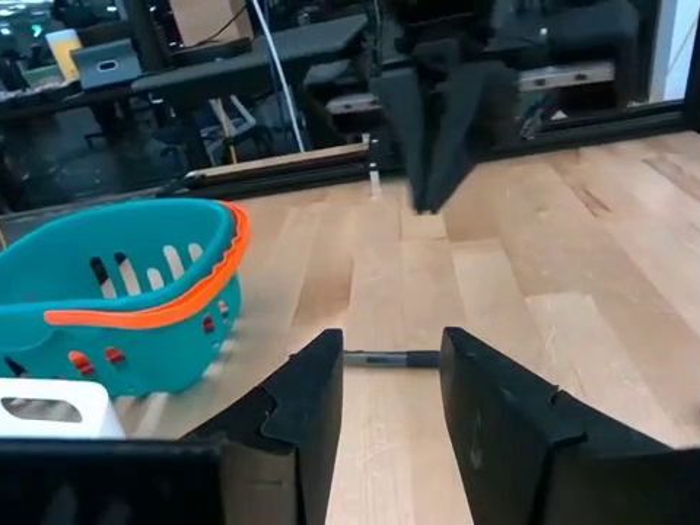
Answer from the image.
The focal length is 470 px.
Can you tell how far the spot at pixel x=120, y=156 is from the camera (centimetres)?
Approx. 329.4 cm
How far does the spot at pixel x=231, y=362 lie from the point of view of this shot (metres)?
Approx. 0.367 m
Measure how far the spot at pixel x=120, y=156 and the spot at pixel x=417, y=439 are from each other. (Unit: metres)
Approx. 3.539 m
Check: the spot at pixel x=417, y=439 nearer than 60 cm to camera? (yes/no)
Yes
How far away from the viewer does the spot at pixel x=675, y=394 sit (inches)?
Approx. 10.6 in
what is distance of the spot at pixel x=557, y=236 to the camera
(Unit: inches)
Approx. 17.2 in
